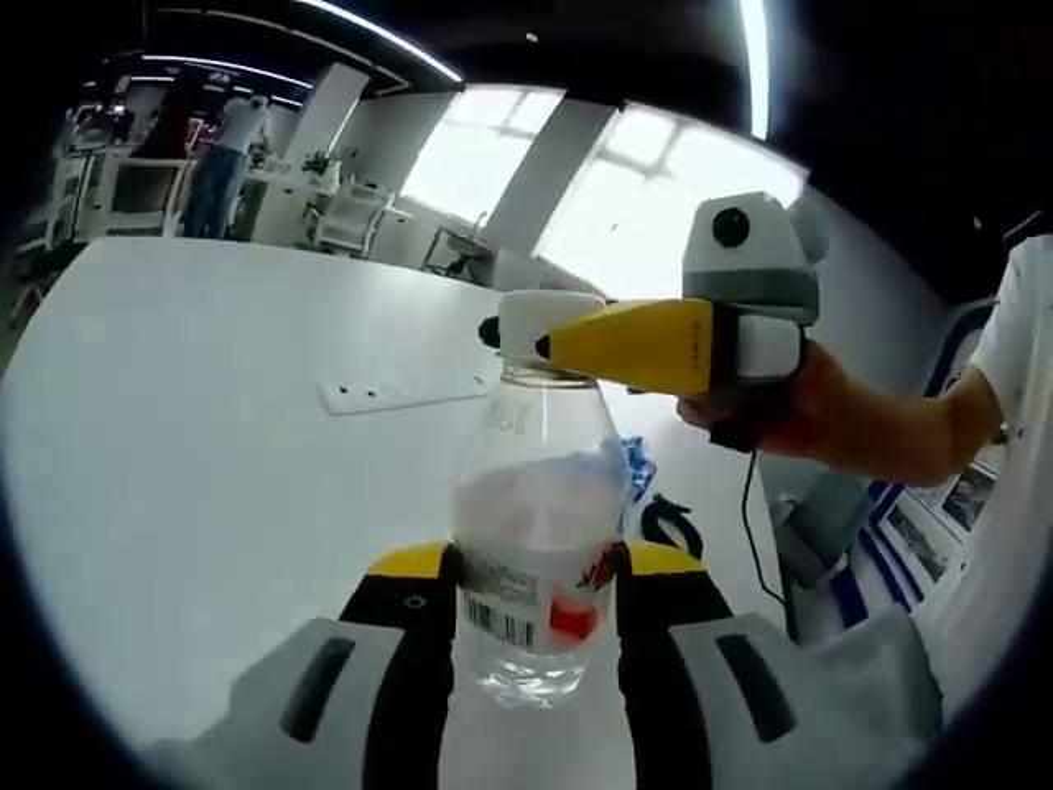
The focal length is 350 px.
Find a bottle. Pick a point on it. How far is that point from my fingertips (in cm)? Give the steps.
Where the fingertips would meet: pixel (529, 524), depth ≈ 12.4 cm
Bottle: pixel (543, 481), depth ≈ 8.7 cm
Ahead = object depth - fingertip depth = 8.7 - 12.4 = -3.7 cm
Right of the fingertips ≈ 0.5 cm
Down from the fingertips ≈ -2.7 cm
Total distance = √(ahead² + right² + down²) = √((-3.7)² + 0.5² + (-2.7)²) = 4.6 cm
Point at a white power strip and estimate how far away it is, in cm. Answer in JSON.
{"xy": [382, 395], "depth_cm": 37.0}
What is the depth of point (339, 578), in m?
0.172
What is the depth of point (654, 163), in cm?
228.5
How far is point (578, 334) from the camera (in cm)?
8.9
